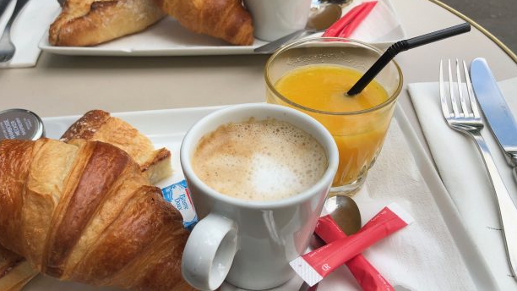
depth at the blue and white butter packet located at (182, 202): 40.6 centimeters
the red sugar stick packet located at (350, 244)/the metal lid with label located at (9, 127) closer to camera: the red sugar stick packet
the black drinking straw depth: 37.5 centimeters
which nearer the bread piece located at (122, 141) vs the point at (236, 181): the point at (236, 181)
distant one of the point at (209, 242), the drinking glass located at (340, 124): the drinking glass located at (340, 124)
